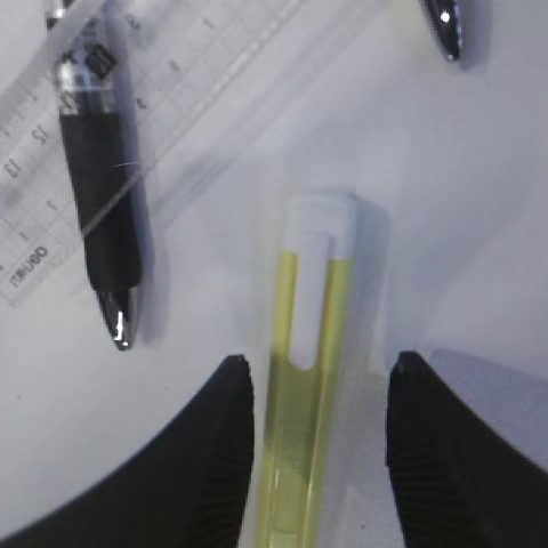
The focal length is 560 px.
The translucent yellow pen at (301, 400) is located 0.8 cm from the end effector's fingertips.
